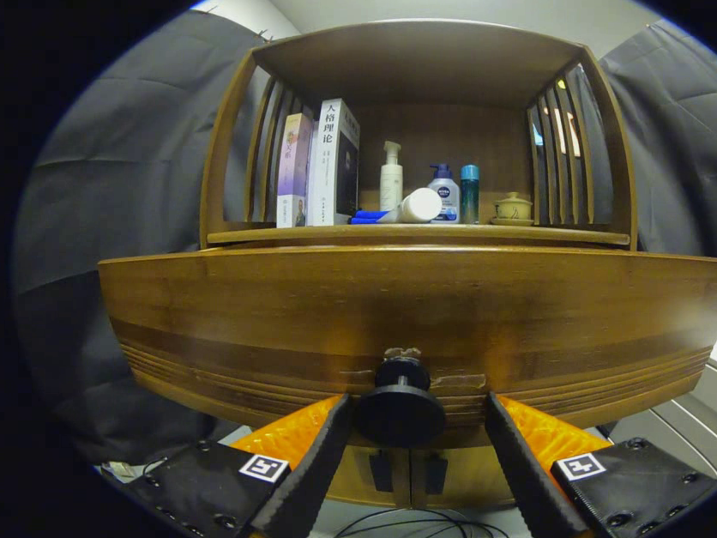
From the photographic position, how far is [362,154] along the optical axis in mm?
608

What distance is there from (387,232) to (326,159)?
0.761 feet

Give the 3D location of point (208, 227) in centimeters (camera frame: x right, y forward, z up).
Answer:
(-20.2, 33.2, 6.4)

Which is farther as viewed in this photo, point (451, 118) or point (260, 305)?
point (451, 118)

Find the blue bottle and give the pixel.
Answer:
(445, 192)

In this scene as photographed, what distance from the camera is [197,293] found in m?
0.15

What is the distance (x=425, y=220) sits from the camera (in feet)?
0.89

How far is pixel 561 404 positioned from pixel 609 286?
0.09 meters

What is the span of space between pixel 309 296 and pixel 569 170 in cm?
47.1

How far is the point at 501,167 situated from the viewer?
0.55 m

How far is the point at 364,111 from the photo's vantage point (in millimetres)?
595

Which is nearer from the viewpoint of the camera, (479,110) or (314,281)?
(314,281)

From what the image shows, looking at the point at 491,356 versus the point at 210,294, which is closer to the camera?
the point at 491,356

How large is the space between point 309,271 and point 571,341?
0.457ft

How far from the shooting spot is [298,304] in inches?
5.36

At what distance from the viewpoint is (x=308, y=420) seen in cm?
11.2

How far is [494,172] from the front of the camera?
1.816 ft

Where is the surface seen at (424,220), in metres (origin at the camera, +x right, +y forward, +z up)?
(0.064, 0.271, 0.056)
